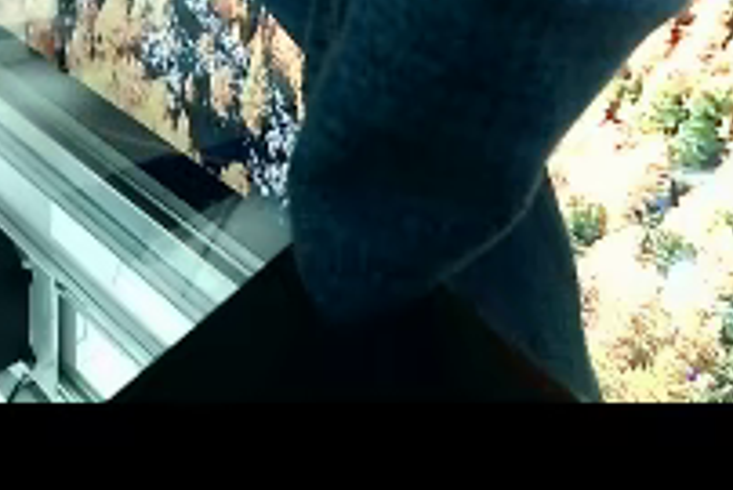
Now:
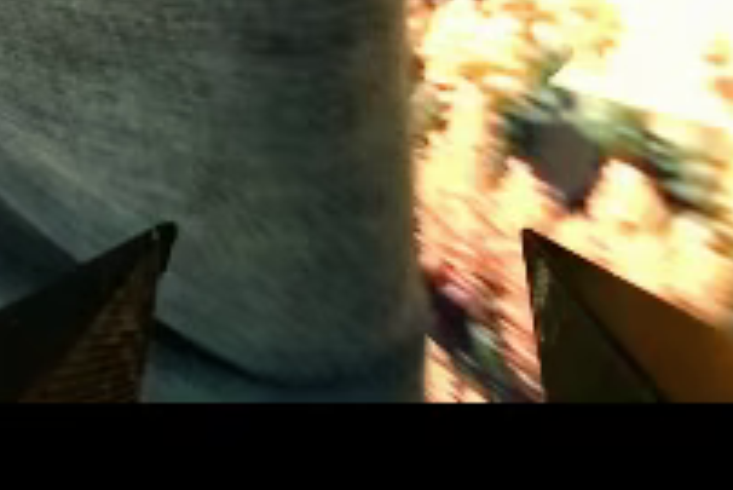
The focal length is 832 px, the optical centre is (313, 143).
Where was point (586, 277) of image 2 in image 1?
on the gripper
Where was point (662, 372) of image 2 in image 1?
on the gripper
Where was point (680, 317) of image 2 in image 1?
on the gripper
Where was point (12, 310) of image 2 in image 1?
on the gripper
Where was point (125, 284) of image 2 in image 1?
on the gripper
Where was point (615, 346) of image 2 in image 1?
on the gripper
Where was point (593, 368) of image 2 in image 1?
on the gripper
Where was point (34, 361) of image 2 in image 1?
on the gripper
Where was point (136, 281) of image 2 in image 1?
on the gripper
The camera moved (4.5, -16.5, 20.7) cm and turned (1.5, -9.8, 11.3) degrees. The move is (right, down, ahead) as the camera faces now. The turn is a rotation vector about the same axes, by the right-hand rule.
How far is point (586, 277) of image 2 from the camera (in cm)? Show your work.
In image 1: it moves with the camera, so can't triangulate
Depth by eye ≈ 13.8 cm
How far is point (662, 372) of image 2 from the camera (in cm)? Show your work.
In image 1: it moves with the camera, so can't triangulate
Depth by eye ≈ 11.1 cm
